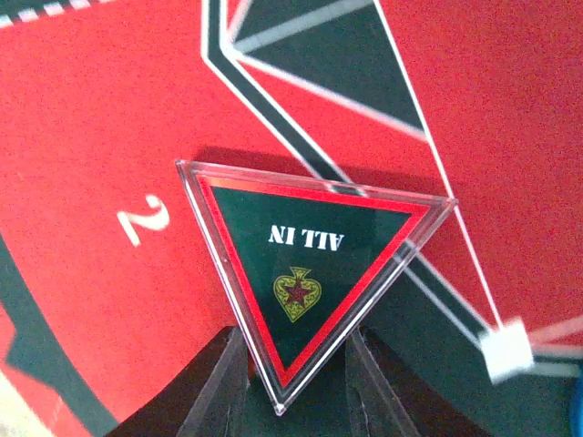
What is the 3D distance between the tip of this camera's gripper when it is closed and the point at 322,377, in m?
0.01

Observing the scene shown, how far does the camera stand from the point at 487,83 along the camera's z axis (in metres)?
0.09

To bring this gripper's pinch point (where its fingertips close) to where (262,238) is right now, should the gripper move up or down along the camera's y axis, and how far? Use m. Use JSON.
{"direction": "up", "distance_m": 0.029}

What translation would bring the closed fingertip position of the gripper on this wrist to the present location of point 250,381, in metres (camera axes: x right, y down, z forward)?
(-0.013, 0.011, 0.003)

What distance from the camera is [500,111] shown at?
92 millimetres

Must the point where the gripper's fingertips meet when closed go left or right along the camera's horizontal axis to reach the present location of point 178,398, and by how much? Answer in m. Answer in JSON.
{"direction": "left", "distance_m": 0.020}

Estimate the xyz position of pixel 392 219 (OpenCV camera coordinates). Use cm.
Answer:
(2.6, 0.0, 8.9)

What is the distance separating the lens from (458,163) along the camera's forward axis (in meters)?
0.09

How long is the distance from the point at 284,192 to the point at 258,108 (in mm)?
25

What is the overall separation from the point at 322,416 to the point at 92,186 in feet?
0.30

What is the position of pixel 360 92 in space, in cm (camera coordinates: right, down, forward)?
(1.9, -3.4, 9.4)

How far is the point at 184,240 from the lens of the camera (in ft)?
0.32

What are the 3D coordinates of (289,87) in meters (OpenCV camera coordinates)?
(0.000, -0.035, 0.095)

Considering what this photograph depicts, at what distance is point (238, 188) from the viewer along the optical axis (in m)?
0.09

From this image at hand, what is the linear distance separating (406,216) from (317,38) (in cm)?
5.3

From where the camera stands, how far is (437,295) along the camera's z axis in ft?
0.31

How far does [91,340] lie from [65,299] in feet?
0.05

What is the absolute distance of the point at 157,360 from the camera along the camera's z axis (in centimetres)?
10.0

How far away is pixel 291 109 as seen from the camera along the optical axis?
9.5cm

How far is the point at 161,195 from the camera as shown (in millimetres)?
98

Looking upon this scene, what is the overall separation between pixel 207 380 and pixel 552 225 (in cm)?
9.3

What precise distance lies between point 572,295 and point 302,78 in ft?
0.30
